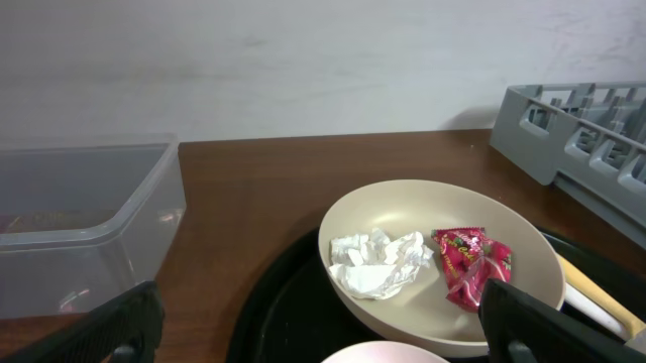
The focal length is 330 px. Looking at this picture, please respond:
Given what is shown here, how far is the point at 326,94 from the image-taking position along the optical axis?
0.573m

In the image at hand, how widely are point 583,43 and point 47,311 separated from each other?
844mm

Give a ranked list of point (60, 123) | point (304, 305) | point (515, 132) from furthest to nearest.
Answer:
point (60, 123)
point (515, 132)
point (304, 305)

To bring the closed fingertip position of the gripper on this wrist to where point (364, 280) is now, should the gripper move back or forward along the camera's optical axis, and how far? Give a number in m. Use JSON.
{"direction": "forward", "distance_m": 0.152}

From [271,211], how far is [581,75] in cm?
63.3

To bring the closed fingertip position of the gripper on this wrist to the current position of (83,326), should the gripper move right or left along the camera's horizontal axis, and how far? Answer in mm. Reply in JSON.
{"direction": "left", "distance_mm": 49}

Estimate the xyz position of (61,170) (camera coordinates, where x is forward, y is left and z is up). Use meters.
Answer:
(0.384, 0.311, 0.014)

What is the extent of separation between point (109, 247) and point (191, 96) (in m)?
0.371

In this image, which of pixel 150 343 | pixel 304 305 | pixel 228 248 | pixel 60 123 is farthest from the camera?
pixel 60 123

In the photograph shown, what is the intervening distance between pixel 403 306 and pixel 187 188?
0.332 meters

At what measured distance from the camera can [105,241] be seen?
9.38 inches

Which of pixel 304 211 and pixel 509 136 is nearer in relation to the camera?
pixel 304 211

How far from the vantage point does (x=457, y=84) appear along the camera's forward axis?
58.9 cm

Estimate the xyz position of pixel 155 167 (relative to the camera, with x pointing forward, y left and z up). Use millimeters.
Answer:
(307, 158, 14)

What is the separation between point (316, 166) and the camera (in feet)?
1.682

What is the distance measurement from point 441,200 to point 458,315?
0.131m

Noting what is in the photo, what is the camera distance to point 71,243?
230 mm

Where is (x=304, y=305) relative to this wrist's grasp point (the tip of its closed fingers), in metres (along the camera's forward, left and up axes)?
(0.188, 0.016, -0.072)

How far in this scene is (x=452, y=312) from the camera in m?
0.279

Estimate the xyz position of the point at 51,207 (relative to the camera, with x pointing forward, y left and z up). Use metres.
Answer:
(0.406, 0.341, -0.031)

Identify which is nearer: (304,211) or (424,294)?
(424,294)

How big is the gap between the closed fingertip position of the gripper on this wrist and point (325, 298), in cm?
20.6

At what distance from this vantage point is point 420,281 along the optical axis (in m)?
0.305

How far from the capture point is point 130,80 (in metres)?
0.531

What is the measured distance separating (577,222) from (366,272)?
304 millimetres

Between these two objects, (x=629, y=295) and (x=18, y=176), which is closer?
(x=629, y=295)

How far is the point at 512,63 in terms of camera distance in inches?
22.83
